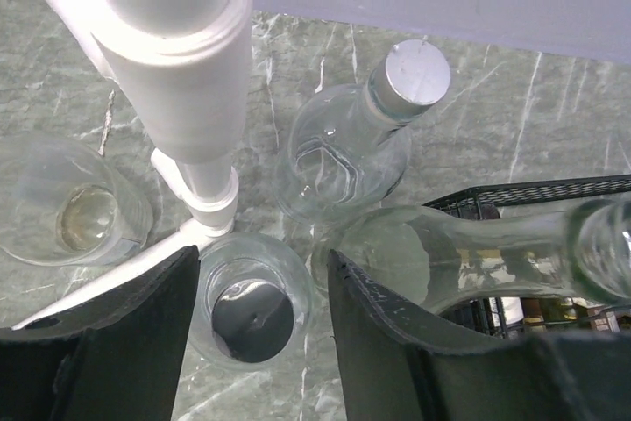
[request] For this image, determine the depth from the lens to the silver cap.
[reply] About 17.1 centimetres.
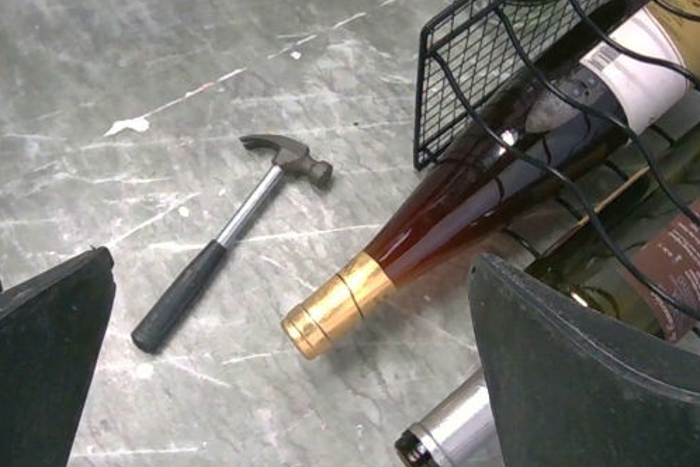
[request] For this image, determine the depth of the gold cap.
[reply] About 33.1 centimetres.
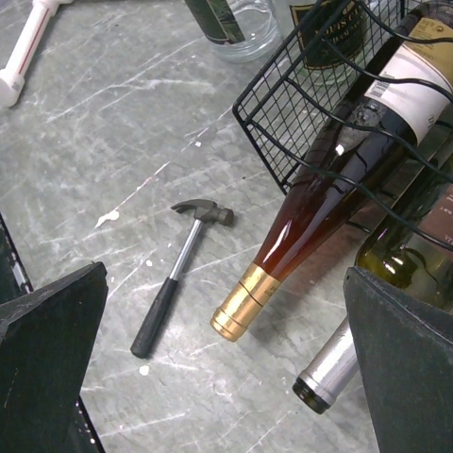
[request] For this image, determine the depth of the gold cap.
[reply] About 32.8 centimetres.
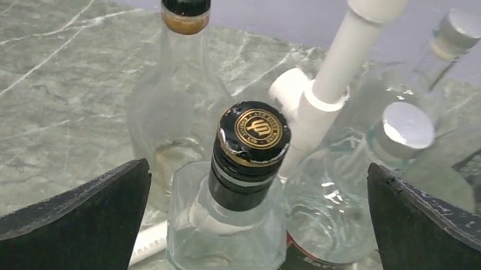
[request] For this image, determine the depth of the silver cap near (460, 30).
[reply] About 28.5 centimetres.
